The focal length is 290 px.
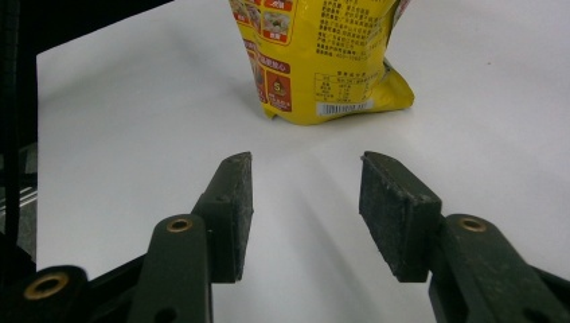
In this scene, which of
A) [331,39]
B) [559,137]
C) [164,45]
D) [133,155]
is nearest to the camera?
[331,39]

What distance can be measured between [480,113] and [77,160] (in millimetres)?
277

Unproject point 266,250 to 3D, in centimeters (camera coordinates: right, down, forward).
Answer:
(-0.9, 4.6, 15.1)

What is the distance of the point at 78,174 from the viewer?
0.205 meters

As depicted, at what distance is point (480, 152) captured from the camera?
0.538 ft

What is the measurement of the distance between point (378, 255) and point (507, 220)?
65 millimetres

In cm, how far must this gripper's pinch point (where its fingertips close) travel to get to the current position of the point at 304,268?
5.5

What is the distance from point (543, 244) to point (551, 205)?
0.022 metres

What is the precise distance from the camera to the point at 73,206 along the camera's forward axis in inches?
7.46

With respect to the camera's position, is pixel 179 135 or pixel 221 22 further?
pixel 221 22

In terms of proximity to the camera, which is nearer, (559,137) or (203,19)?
(559,137)

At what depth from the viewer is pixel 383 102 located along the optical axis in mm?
179

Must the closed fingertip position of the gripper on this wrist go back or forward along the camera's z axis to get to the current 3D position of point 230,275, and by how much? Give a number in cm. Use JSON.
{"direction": "back", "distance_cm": 3.7}

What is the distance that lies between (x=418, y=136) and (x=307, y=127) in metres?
0.069

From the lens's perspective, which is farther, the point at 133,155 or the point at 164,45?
the point at 164,45

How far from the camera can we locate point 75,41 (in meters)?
0.319

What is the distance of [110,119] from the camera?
234mm

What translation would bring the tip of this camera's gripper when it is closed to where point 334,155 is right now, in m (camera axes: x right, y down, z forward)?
(0.022, -0.010, 0.067)

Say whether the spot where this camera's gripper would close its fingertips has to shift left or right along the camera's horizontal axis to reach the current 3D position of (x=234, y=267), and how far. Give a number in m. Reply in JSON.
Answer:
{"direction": "left", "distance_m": 0.022}

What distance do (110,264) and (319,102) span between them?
0.148 meters

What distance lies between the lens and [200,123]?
0.215m

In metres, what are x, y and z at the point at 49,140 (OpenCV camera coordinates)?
(-0.188, -0.016, 0.232)

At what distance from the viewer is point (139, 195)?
18.5cm

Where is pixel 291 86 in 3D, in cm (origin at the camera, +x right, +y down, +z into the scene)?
(0.4, -4.2, 16.6)

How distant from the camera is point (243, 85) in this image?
0.758 ft

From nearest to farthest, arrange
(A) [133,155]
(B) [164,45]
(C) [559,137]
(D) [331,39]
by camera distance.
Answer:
(D) [331,39], (C) [559,137], (A) [133,155], (B) [164,45]

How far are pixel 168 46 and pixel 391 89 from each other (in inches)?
8.55
